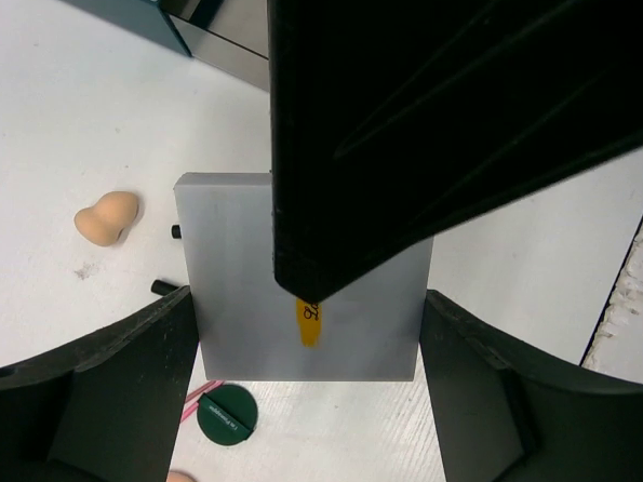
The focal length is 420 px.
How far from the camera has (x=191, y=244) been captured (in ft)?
0.412

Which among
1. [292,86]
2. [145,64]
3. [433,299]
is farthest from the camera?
[145,64]

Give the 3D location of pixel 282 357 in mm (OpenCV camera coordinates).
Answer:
(-13, 40, 143)

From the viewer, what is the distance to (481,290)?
0.371m

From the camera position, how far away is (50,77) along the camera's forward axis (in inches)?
16.77

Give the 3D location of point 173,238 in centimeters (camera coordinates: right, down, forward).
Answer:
(-13.5, -0.2, 38.7)

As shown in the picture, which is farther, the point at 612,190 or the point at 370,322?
the point at 612,190

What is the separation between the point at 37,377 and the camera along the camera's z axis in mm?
70

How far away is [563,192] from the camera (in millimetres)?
380

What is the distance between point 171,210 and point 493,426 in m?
0.367

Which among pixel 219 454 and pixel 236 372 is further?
pixel 219 454

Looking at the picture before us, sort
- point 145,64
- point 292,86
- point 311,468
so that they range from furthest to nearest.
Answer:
point 145,64 > point 311,468 > point 292,86

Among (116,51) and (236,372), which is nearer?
(236,372)

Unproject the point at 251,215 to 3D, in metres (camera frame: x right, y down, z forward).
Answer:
(-0.020, -0.007, 0.121)

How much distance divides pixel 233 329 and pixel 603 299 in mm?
357

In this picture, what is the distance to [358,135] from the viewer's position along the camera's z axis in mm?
67

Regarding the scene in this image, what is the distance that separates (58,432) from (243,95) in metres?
0.384

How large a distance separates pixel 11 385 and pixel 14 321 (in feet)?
1.345

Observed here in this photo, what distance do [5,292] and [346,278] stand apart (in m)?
0.434

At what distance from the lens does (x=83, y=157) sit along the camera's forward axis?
0.411 m

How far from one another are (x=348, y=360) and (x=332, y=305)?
2.4cm

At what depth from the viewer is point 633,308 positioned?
0.360 meters

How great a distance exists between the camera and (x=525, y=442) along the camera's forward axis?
0.068 meters
